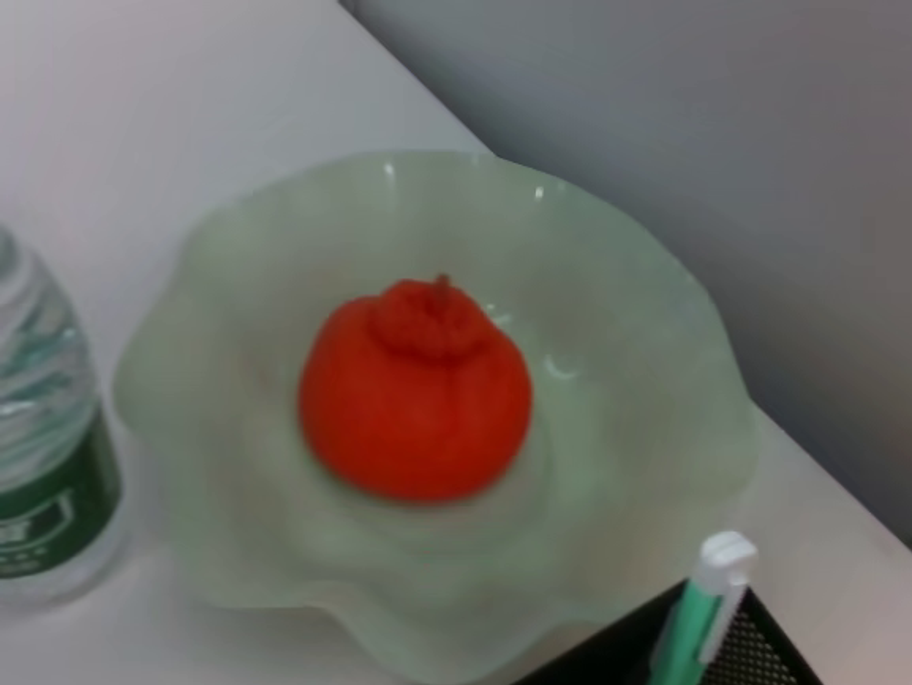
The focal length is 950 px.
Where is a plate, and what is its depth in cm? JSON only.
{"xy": [664, 333], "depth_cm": 38.1}
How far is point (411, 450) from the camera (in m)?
0.33
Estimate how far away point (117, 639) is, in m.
0.32
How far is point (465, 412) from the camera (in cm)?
33.4
